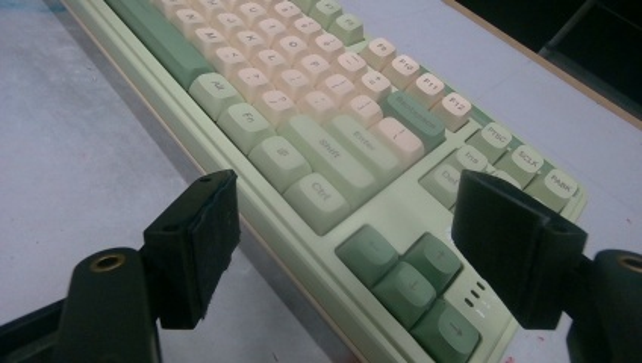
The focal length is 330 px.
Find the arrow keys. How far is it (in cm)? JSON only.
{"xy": [412, 276], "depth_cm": 11.7}
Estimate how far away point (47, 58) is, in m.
0.170
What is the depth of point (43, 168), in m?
0.134
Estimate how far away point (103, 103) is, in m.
0.163
